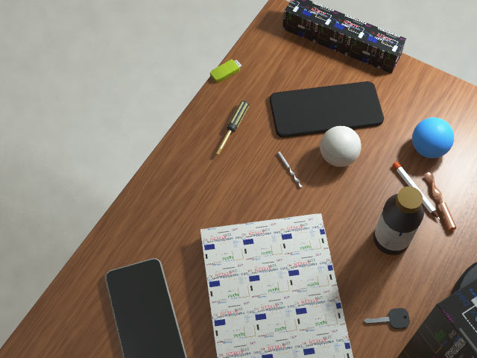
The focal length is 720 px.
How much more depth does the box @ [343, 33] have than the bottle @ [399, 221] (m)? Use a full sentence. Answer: The box @ [343, 33] is more remote from the camera than the bottle @ [399, 221] by 0.200 m.
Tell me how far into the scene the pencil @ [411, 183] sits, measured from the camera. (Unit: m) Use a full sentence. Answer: Along the camera's viewing axis, the pencil @ [411, 183] is 0.993 m out.
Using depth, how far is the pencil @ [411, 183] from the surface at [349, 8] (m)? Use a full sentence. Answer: The distance separating the pencil @ [411, 183] and the surface at [349, 8] is roughly 1.317 m.
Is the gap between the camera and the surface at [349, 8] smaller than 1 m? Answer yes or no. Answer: No.
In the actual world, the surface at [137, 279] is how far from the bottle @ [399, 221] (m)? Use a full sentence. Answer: The real-world distance between the surface at [137, 279] and the bottle @ [399, 221] is approximately 0.339 m.
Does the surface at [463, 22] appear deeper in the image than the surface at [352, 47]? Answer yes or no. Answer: Yes.
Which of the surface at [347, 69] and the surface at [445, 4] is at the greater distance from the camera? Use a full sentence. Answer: Between the surface at [347, 69] and the surface at [445, 4], the one lying at greater depth is the surface at [445, 4].
